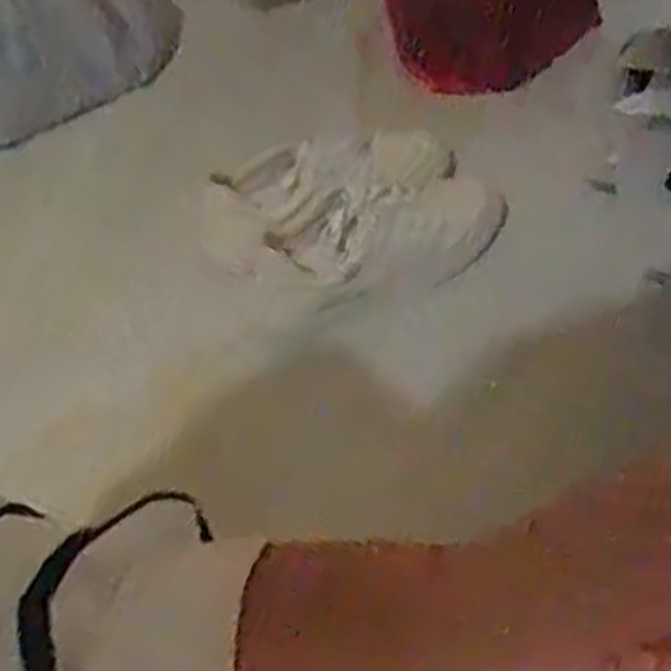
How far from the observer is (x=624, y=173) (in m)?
0.898

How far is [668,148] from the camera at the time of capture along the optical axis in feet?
2.743

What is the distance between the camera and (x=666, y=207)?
880 millimetres

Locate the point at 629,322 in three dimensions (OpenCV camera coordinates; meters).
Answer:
(0.305, -0.014, 1.031)

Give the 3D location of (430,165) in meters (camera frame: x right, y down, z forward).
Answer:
(0.100, -0.175, 1.067)

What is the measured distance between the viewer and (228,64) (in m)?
1.287

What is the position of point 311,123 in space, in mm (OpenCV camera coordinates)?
(-25, -245, 1223)

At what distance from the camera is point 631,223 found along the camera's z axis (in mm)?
932

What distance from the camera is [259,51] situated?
1.274 m

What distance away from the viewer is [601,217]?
3.154ft

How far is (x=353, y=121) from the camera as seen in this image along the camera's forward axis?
1.211m

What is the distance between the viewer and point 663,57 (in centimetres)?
76.0
